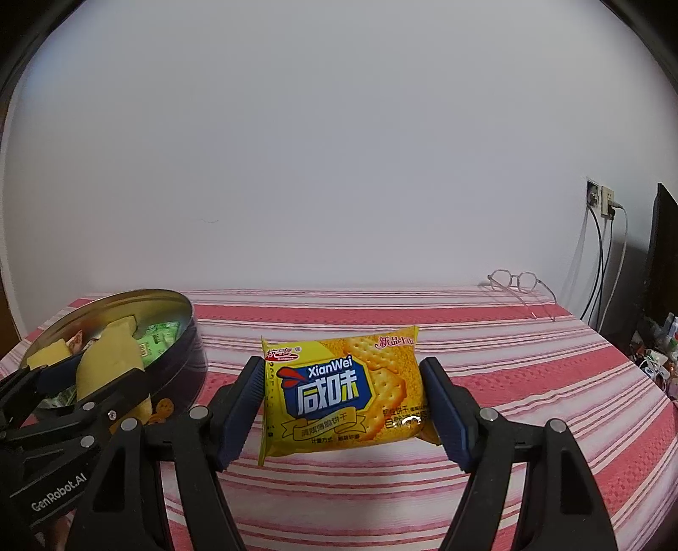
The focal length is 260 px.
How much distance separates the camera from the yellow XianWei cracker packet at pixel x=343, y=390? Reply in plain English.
103 mm, roughly.
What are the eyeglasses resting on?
The striped tablecloth
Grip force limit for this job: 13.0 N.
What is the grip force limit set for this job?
The grip force limit is 13.0 N.
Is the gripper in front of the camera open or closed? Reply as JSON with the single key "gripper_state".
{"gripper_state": "open"}
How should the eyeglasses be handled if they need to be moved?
Lift them gently by the frame, without touching the lenses or bending the thin arms.
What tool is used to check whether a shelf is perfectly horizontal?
A spirit level
